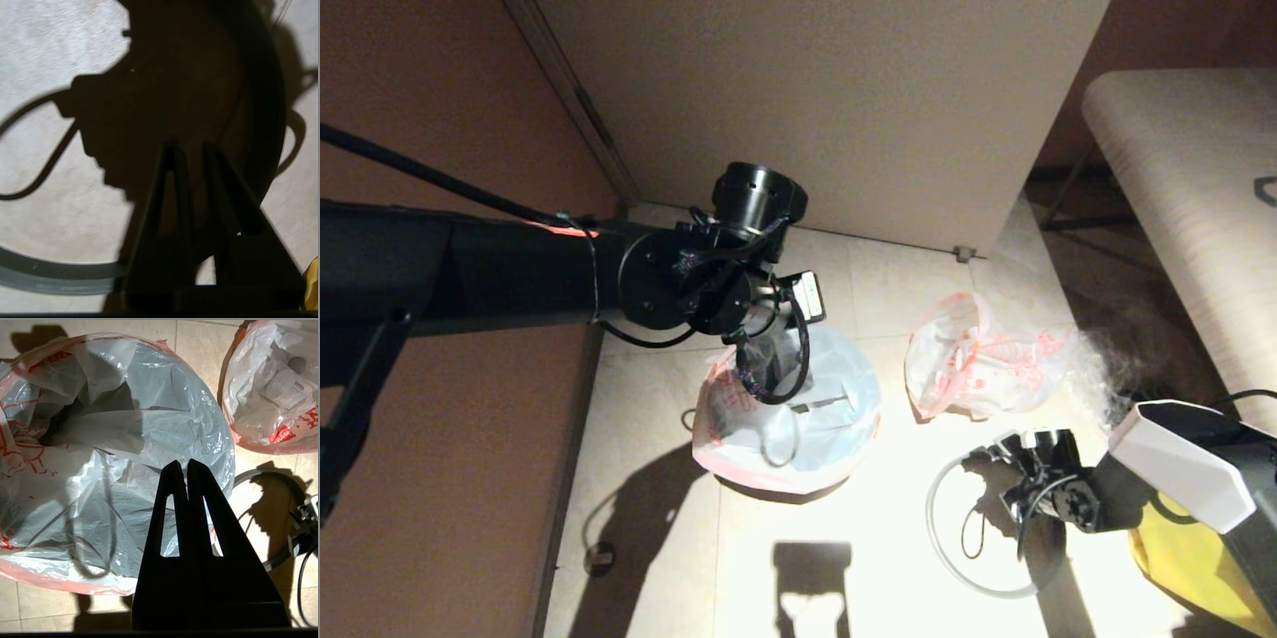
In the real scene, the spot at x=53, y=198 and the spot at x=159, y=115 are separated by 97 mm, point to point.
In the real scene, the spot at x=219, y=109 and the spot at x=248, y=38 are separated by 45 mm, point to point.
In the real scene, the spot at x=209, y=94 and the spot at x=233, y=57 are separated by 26 mm, point to point.
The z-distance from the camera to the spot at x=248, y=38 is 163 mm.
